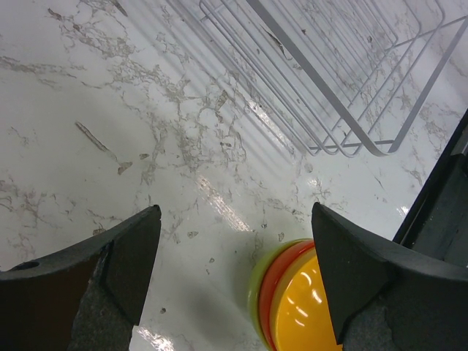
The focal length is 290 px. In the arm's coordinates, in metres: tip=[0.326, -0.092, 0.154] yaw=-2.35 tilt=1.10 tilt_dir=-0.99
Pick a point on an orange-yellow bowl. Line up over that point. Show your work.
Orange-yellow bowl: at (301, 327)
Where the gripper would land: (180, 219)
Offset right in the image ≈ 0.092 m
Offset up in the image ≈ -0.092 m
Image right, in the arm's axes = (cos(yaw), sin(yaw)) = (cos(-2.35), sin(-2.35)) = (-0.703, -0.711)
Image up, in the arm's axes = (-sin(yaw), cos(yaw)) = (0.711, -0.703)
Move = offset right · image right + offset up · image up = 0.092 · (-0.703, -0.711) + (-0.092) · (0.711, -0.703) = (-0.130, -0.001) m
Target = tip + move = (0.326, -0.092) + (-0.130, -0.001) = (0.196, -0.093) m
Length of the move = √((-0.130)² + (-0.001)²) = 0.130 m
Lined up before moving (within 0.02 m)? 0.130 ≥ 0.02, so no
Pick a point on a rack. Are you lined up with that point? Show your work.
Rack: at (337, 71)
Where the gripper would land: (180, 219)
Offset right in the image ≈ 0.214 m
Offset up in the image ≈ 0.207 m
Image right, in the arm's axes = (cos(yaw), sin(yaw)) = (cos(-2.35), sin(-2.35)) = (-0.703, -0.711)
Image up, in the arm's axes = (-sin(yaw), cos(yaw)) = (0.711, -0.703)
Move = offset right · image right + offset up · image up = 0.214 · (-0.703, -0.711) + 0.207 · (0.711, -0.703) = (-0.003, -0.298) m
Target = tip + move = (0.326, -0.092) + (-0.003, -0.298) = (0.323, -0.390) m
Length of the move = √((-0.003)² + (-0.298)²) = 0.298 m
Lined up (within 0.02 m)? 0.298 ≥ 0.02, so no
